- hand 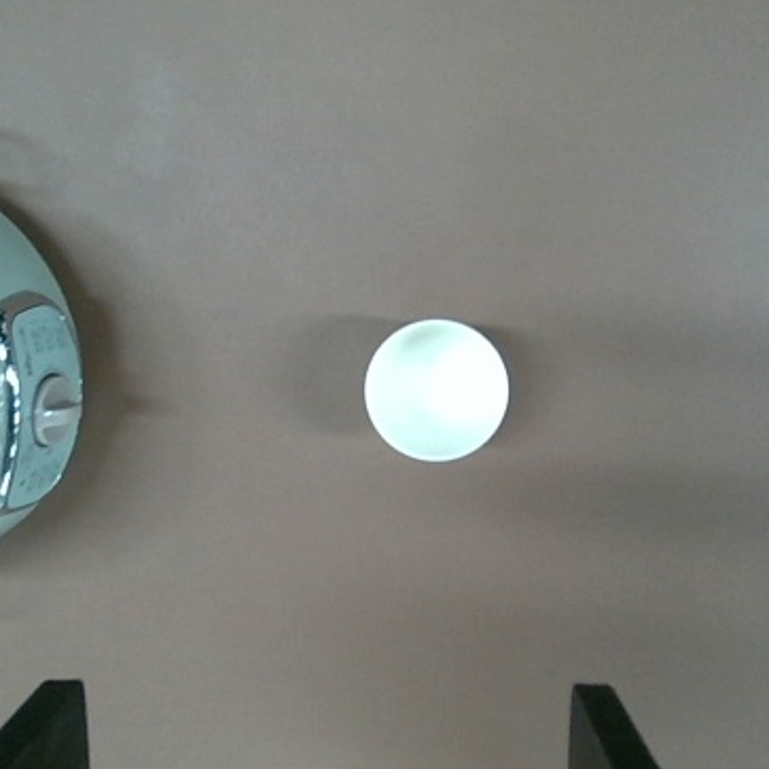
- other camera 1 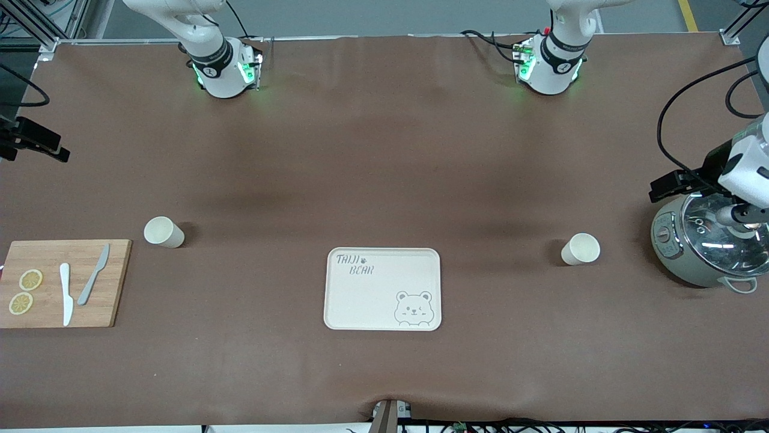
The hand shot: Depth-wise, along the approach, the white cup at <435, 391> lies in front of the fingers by 30.4 centimeters.
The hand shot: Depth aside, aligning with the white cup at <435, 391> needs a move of 4.1 centimeters right and 5.1 centimeters up.
